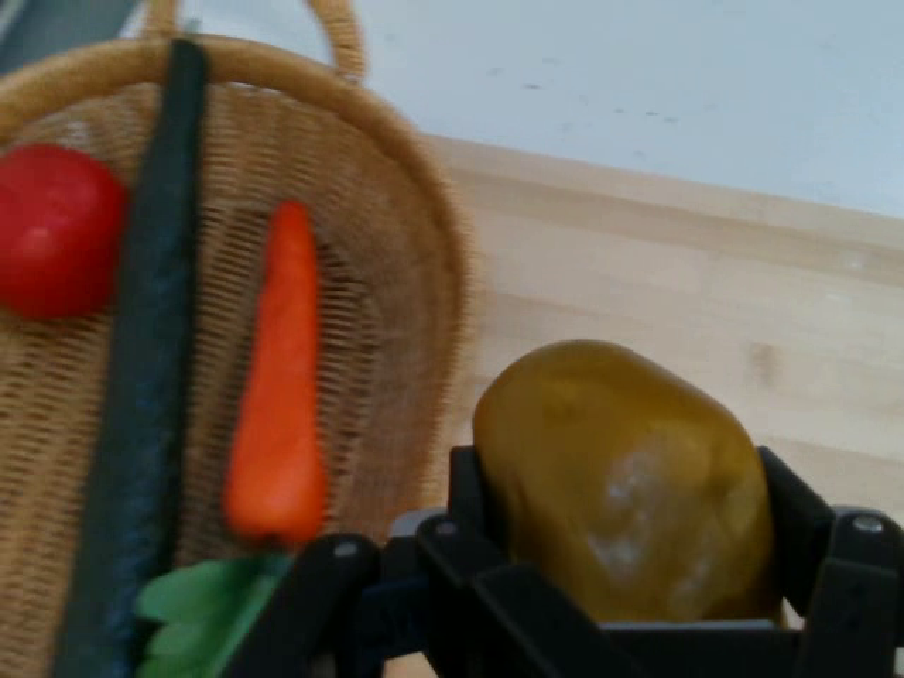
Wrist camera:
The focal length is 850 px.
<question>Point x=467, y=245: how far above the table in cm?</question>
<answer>7.7 cm</answer>
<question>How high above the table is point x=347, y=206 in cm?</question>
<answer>1.9 cm</answer>
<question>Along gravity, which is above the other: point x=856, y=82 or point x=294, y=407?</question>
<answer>Point x=294, y=407</answer>
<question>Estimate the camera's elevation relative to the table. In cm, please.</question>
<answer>37.4 cm</answer>
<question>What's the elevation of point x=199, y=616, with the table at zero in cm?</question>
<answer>5.3 cm</answer>
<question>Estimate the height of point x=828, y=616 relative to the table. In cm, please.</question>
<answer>26.6 cm</answer>
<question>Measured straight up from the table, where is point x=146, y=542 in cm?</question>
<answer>4.2 cm</answer>
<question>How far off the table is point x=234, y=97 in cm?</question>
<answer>5.8 cm</answer>
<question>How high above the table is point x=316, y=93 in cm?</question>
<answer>6.9 cm</answer>
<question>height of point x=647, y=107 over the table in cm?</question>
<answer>0.0 cm</answer>
